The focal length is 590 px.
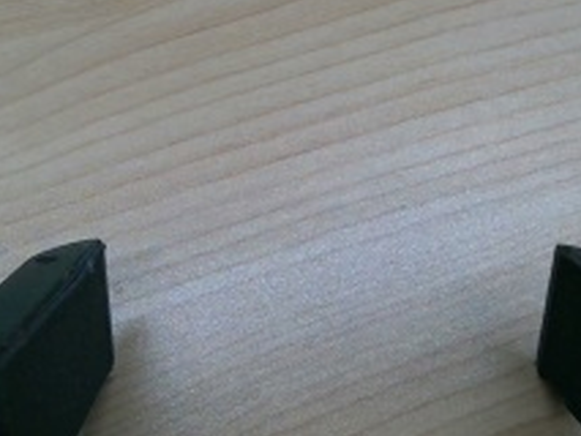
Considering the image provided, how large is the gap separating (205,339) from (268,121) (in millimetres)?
52

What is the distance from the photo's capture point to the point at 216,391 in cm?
10.3

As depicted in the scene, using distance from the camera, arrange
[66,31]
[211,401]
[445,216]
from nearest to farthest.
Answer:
1. [211,401]
2. [445,216]
3. [66,31]

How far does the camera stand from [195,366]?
105 mm

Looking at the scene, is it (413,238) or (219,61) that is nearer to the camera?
(413,238)

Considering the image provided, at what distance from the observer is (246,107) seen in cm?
13.5

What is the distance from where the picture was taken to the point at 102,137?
0.425 ft

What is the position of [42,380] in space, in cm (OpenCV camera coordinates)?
(-2.9, 1.9, 6.6)

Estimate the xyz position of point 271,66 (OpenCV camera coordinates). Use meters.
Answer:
(-0.005, -0.036, 0.142)

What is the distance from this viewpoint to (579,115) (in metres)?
0.138

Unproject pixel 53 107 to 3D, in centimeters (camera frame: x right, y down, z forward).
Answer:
(-5.4, -2.5, 13.3)

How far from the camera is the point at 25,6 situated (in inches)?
5.85

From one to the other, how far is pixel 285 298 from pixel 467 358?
35 mm

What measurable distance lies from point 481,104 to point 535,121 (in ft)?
0.041

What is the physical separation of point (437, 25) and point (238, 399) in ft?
0.340

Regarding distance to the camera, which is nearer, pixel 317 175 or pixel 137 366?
pixel 137 366

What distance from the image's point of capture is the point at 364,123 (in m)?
0.134

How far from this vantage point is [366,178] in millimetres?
127

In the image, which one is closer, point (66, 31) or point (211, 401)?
point (211, 401)

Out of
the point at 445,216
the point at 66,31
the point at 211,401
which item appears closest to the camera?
the point at 211,401

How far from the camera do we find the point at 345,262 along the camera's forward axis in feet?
0.384

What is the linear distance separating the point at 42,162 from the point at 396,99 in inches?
3.15
